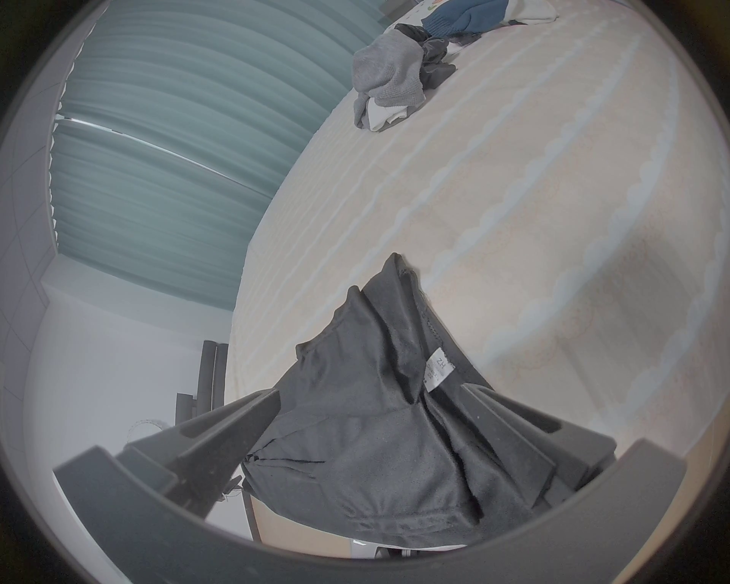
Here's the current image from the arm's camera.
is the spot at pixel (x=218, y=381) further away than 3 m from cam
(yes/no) no
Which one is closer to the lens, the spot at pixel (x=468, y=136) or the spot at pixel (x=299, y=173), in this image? spot at pixel (x=468, y=136)
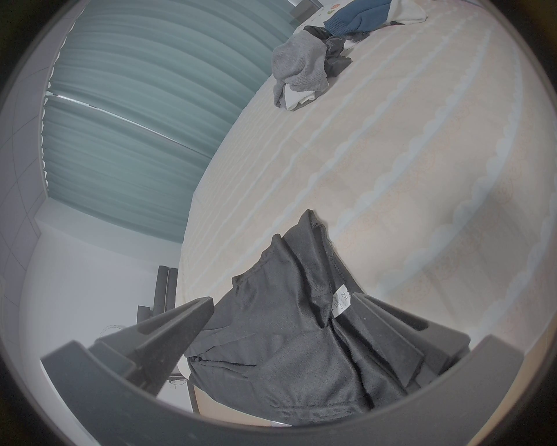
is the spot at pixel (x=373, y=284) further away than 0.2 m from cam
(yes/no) no
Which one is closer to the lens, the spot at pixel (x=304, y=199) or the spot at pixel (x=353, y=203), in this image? spot at pixel (x=353, y=203)
